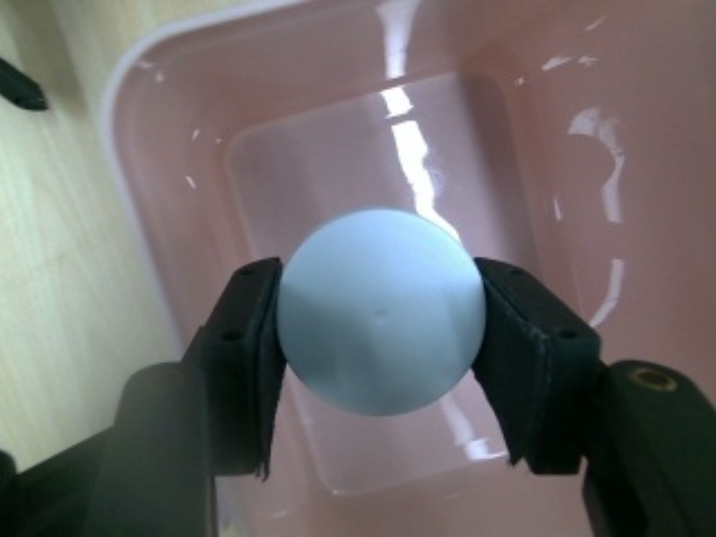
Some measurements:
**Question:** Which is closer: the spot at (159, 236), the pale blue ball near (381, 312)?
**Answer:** pale blue ball near (381, 312)

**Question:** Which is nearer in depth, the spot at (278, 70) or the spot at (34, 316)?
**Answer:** spot at (278, 70)

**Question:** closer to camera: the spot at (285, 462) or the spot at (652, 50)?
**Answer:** spot at (652, 50)

